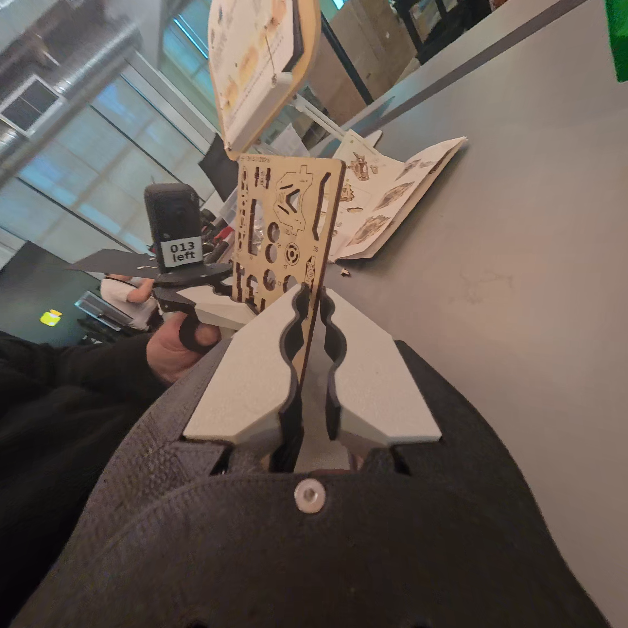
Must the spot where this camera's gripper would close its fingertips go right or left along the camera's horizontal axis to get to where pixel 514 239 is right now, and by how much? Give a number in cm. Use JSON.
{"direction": "right", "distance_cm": 13.3}

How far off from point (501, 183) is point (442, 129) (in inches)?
6.88

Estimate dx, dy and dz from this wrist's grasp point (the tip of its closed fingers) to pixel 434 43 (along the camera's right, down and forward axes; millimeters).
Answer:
(696, -1555, 1374)

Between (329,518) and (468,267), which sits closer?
(329,518)

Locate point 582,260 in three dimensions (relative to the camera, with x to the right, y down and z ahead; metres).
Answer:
(0.142, -0.028, 0.140)

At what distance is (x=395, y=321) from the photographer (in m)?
0.208

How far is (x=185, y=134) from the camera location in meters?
4.766

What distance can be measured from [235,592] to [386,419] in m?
0.044

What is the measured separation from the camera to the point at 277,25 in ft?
1.205

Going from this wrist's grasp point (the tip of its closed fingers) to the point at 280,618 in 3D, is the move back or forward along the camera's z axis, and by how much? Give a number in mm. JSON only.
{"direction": "back", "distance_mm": 116}

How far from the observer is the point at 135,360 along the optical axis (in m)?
0.333

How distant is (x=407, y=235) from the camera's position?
0.851 feet

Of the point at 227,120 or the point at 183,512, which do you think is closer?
the point at 183,512

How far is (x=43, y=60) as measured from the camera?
322.8 cm

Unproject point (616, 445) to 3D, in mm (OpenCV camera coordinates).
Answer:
(113, 49, 98)

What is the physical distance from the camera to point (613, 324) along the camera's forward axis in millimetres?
117

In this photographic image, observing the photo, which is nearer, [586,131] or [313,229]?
[313,229]

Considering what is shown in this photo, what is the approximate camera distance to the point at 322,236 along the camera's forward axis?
0.137 m

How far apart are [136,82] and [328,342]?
20.874 feet

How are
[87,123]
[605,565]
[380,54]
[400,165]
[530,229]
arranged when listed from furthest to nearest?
[87,123]
[380,54]
[400,165]
[530,229]
[605,565]

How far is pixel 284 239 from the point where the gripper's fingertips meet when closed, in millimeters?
37

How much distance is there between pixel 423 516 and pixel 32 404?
376 mm

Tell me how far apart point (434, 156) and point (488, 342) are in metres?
0.223

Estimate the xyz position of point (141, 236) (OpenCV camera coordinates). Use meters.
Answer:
(-3.059, -1.377, 4.671)

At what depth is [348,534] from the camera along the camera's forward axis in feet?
0.146

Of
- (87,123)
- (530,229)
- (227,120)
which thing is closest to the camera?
(530,229)

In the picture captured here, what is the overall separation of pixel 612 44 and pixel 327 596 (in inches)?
10.50
